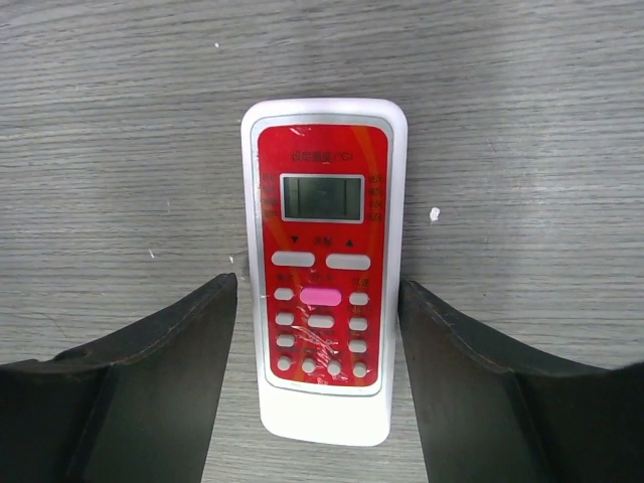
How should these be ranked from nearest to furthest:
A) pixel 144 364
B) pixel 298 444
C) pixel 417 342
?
pixel 144 364
pixel 417 342
pixel 298 444

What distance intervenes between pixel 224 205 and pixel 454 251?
8.7cm

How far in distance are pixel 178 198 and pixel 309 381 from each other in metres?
0.087

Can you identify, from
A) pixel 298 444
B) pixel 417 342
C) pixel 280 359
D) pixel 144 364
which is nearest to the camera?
pixel 144 364

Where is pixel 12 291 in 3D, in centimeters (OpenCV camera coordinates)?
(-14.2, 2.3, 17.8)

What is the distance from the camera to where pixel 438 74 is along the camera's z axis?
12.7 cm

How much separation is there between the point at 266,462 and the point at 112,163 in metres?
0.151

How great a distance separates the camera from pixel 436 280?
5.81 inches

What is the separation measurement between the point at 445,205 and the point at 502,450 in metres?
0.088

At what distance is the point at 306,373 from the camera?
0.486 ft

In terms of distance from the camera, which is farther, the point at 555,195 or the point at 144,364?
the point at 555,195

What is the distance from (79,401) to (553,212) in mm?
142

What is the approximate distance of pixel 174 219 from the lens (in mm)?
156

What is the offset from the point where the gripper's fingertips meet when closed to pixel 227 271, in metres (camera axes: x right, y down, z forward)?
(-0.036, -0.006, 0.010)

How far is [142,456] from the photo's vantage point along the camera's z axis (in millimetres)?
76

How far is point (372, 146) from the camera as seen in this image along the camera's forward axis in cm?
12.1

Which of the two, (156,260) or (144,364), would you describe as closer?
(144,364)

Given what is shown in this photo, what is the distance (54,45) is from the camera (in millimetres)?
142

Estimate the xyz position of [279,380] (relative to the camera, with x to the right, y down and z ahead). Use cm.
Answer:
(-1.7, 5.4, 15.2)

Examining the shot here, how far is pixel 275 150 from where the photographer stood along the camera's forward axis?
126 millimetres

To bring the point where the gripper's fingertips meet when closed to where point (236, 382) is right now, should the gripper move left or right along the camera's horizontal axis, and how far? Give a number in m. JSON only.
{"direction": "left", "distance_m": 0.036}

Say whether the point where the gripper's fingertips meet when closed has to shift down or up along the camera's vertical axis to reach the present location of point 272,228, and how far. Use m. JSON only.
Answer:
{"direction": "up", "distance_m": 0.022}

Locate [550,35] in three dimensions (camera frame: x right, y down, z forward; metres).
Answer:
(0.069, -0.063, 0.119)

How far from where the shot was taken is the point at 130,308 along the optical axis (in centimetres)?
17.2

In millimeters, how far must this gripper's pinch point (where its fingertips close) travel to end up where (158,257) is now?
67

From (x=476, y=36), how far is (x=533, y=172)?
48mm
